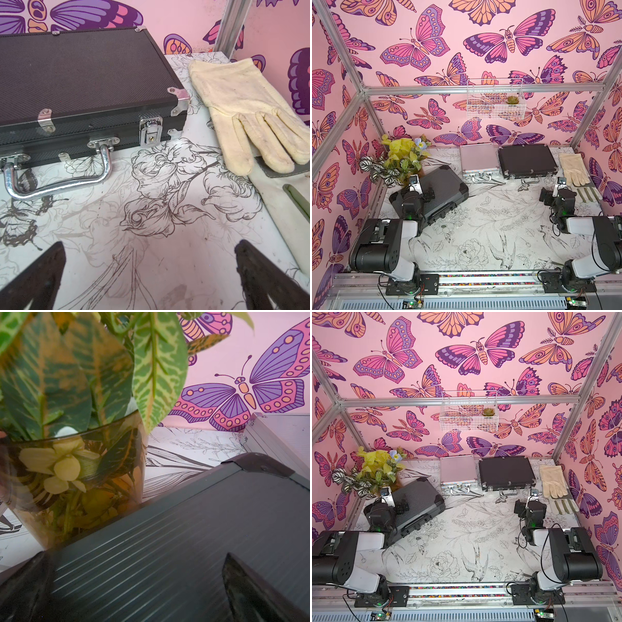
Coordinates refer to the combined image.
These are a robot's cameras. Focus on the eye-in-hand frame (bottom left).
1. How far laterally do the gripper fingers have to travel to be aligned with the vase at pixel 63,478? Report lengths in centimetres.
4.9 cm left
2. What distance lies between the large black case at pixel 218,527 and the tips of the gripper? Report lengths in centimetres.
about 6.7 cm
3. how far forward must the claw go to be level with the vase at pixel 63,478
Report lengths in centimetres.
about 3.6 cm
